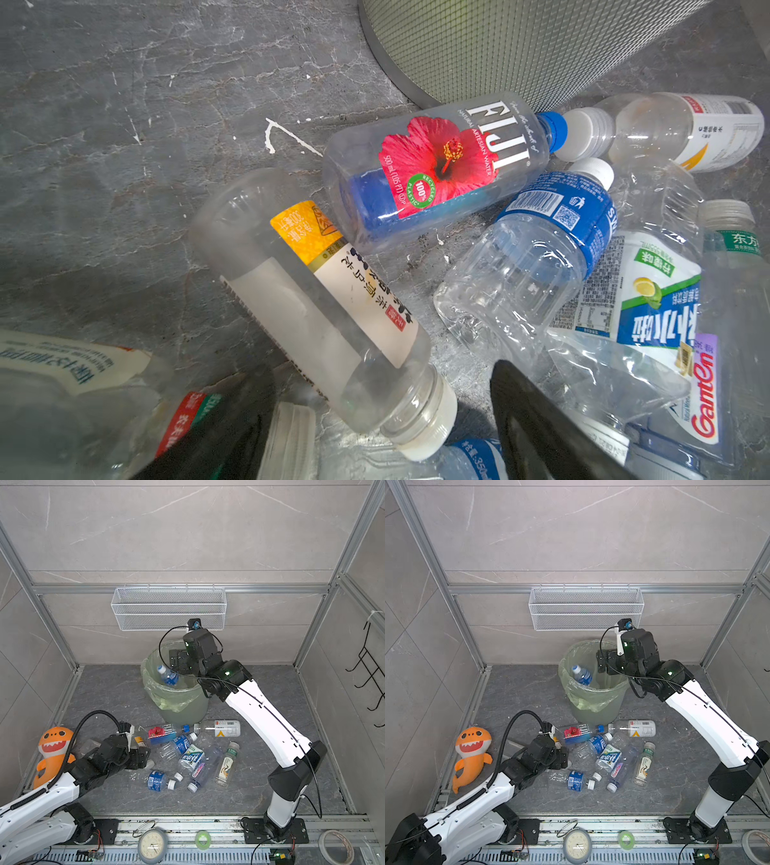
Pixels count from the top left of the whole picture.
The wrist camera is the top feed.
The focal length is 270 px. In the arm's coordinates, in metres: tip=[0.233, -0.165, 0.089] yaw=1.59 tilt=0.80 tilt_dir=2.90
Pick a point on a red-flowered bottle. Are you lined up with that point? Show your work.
Red-flowered bottle: at (437, 167)
Spot straight below the gripper: (369, 370)
Gap right in the picture ≈ 0.031 m
Gap up in the picture ≈ 0.089 m
Picture right, in the arm's axes = (cos(yaw), sin(yaw)) = (cos(1.59), sin(1.59)) = (-0.019, 1.000)
Picture up, in the arm's axes = (-sin(yaw), cos(yaw)) = (-1.000, -0.019)
Move = gap right · picture right + gap up · picture up = 0.031 · (-0.019, 1.000) + 0.089 · (-1.000, -0.019) = (-0.090, 0.029) m
New position = tip + move = (0.233, -0.165) + (-0.090, 0.029) = (0.143, -0.136) m
Length of the move = √((-0.090)² + 0.029²) = 0.095 m
Lined up (within 0.02 m)? 0.095 ≥ 0.02, so no
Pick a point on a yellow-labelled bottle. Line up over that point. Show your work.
Yellow-labelled bottle: at (329, 299)
Spot straight below the gripper: (369, 370)
Gap right in the picture ≈ -0.019 m
Gap up in the picture ≈ 0.027 m
Picture right, in the arm's axes = (cos(yaw), sin(yaw)) = (cos(1.59), sin(1.59)) = (-0.019, 1.000)
Picture up, in the arm's axes = (-sin(yaw), cos(yaw)) = (-1.000, -0.019)
Move = gap right · picture right + gap up · picture up = -0.019 · (-0.019, 1.000) + 0.027 · (-1.000, -0.019) = (-0.027, -0.020) m
New position = tip + move = (0.233, -0.165) + (-0.027, -0.020) = (0.206, -0.185) m
Length of the move = √((-0.027)² + (-0.020)²) = 0.034 m
Lined up already (within 0.02 m)? 0.034 ≥ 0.02, so no
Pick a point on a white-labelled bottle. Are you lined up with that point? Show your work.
White-labelled bottle: at (682, 129)
Spot straight below the gripper: (369, 370)
Gap right in the picture ≈ 0.249 m
Gap up in the picture ≈ 0.154 m
Picture right, in the arm's axes = (cos(yaw), sin(yaw)) = (cos(1.59), sin(1.59)) = (-0.019, 1.000)
Picture up, in the arm's axes = (-sin(yaw), cos(yaw)) = (-1.000, -0.019)
Move = gap right · picture right + gap up · picture up = 0.249 · (-0.019, 1.000) + 0.154 · (-1.000, -0.019) = (-0.159, 0.246) m
New position = tip + move = (0.233, -0.165) + (-0.159, 0.246) = (0.074, 0.081) m
Length of the move = √((-0.159)² + 0.246²) = 0.293 m
Lined up (within 0.02 m)? 0.293 ≥ 0.02, so no
